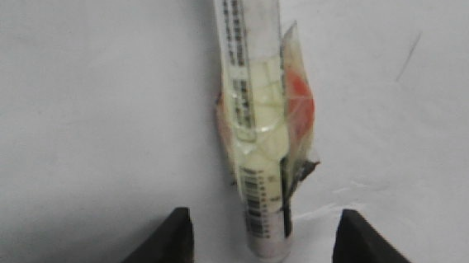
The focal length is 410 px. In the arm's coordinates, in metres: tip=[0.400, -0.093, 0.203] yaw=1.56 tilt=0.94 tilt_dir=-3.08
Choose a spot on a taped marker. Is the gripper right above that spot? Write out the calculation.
Taped marker: at (252, 130)
Going straight down, the gripper lands at: (263, 237)
Offset right in the picture ~ 0.000 m
Offset up in the picture ~ 0.010 m
Picture right, in the arm's axes = (cos(yaw), sin(yaw)) = (cos(1.56), sin(1.56)) = (0.011, 1.000)
Picture up, in the arm's axes = (-sin(yaw), cos(yaw)) = (-1.000, 0.011)
Move = offset right * picture right + offset up * picture up = 0.000 * (0.011, 1.000) + 0.010 * (-1.000, 0.011) = (-0.010, 0.000) m
New position = tip + move = (0.400, -0.093) + (-0.010, 0.000) = (0.390, -0.093) m
Length of the move = sqrt((-0.010)**2 + 0.000**2) = 0.010 m
Lined up (within 0.02 m)? 0.010 < 0.02, so yes
